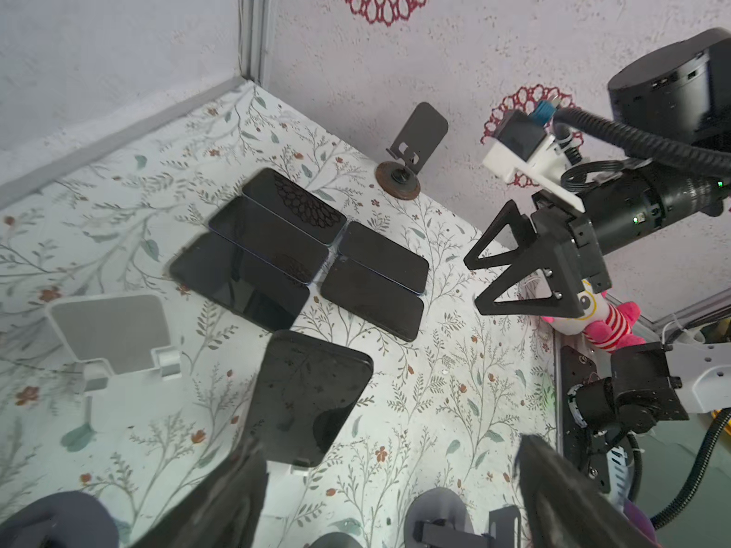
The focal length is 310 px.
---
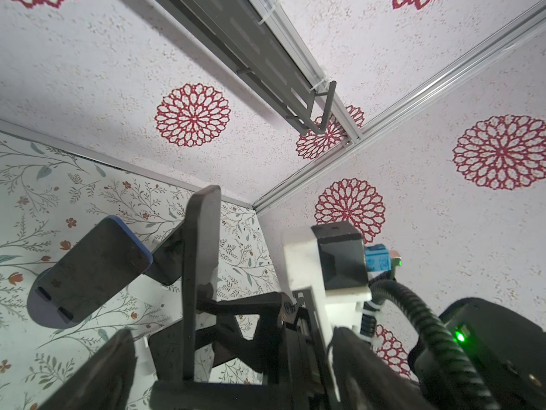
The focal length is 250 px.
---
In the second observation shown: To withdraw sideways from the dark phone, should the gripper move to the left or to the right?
right
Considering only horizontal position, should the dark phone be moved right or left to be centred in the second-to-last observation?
right
